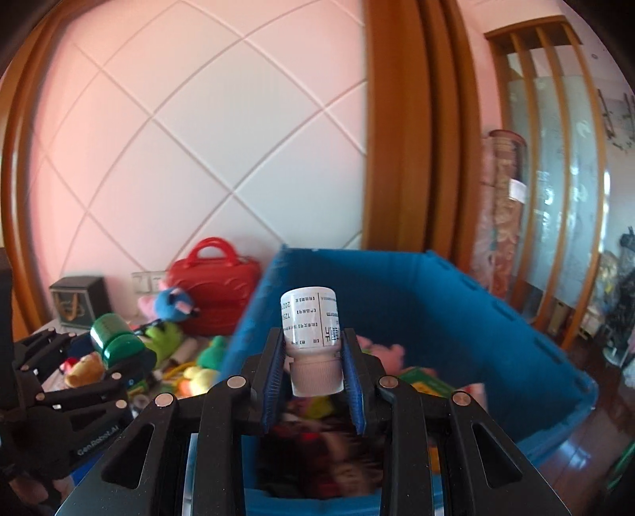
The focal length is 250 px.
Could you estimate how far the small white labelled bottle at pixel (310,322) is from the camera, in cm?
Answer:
Depth: 11 cm.
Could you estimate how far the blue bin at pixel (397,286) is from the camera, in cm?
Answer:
Depth: 63 cm.
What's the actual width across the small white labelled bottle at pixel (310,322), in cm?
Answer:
Approximately 3 cm.
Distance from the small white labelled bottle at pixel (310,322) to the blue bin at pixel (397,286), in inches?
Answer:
It's about 22 in.
